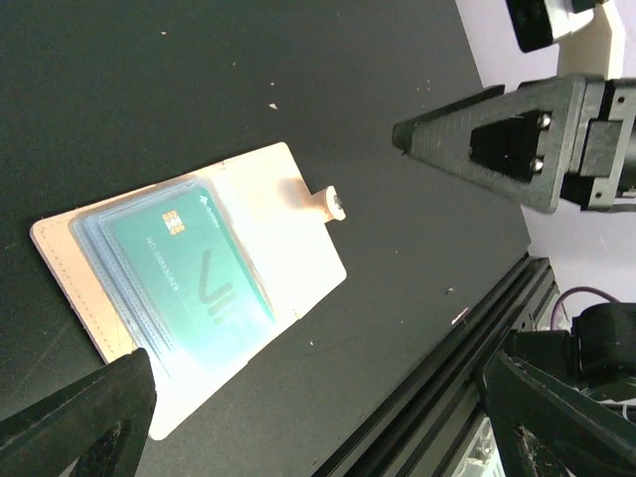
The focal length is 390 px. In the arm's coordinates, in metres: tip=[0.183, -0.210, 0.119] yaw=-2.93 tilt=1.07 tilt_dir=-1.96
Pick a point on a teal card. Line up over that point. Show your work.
Teal card: pixel (177, 248)
Going straight down, the gripper lands at: (137, 378)
Gap right in the picture ≈ 0.004 m
Gap up in the picture ≈ 0.058 m
Picture right, in the arm's axes = (cos(yaw), sin(yaw)) = (cos(-2.93), sin(-2.93)) = (-0.978, -0.210)
Picture up, in the arm's axes = (-sin(yaw), cos(yaw)) = (0.210, -0.978)
Move = gap right × picture right + gap up × picture up = 0.004 × (-0.978, -0.210) + 0.058 × (0.210, -0.978) = (0.008, -0.058) m
Goal = tip + move = (0.183, -0.210) + (0.008, -0.058) = (0.191, -0.268) m
Length of the move = √(0.008² + (-0.058)²) = 0.059 m
Lined up to begin with (within 0.02 m)? 0.059 ≥ 0.02, so no
